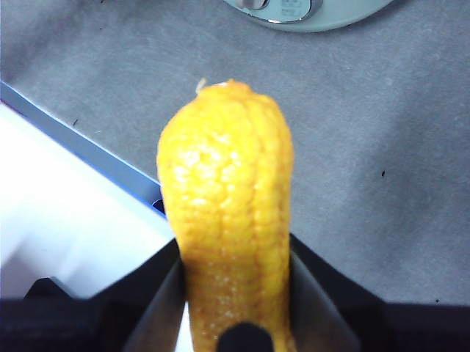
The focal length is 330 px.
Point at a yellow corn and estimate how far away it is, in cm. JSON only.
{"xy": [228, 213], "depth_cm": 9.2}
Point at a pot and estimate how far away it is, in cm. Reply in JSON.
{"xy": [308, 15], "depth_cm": 30.2}
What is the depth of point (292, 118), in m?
0.354
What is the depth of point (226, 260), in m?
0.096
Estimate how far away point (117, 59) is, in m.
0.404
